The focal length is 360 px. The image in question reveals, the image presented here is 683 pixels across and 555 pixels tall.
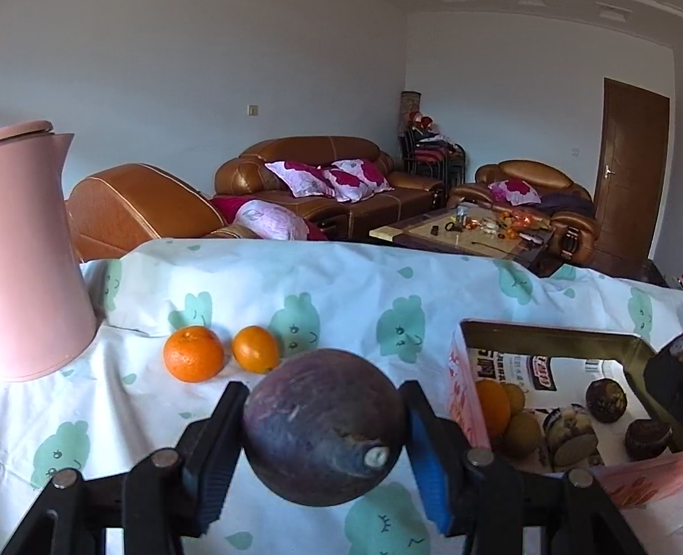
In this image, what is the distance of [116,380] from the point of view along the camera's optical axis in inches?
8.88

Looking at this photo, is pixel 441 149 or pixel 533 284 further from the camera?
pixel 441 149

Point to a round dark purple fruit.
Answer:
[324, 427]

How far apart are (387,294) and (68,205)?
171.9cm

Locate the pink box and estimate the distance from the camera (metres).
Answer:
(553, 343), 0.265 metres

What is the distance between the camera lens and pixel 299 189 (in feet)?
7.617

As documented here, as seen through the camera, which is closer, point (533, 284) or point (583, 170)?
point (533, 284)

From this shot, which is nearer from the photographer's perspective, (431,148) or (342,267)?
(342,267)

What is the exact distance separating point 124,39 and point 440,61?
3777mm

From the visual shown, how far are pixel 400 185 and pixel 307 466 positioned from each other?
140.47 inches

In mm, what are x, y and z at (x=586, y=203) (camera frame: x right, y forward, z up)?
(2512, 2946, 791)

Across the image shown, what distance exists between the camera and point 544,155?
3.573 metres

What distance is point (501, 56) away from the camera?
3452 mm

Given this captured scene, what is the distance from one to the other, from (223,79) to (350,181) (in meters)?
1.304

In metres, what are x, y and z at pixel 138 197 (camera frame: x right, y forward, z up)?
(-0.683, 1.040, 0.283)

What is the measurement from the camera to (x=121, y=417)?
19.3 centimetres

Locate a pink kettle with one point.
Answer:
(8, 256)

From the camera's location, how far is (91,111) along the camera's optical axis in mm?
1613

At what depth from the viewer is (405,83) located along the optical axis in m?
4.293

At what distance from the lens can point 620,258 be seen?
10.955 ft
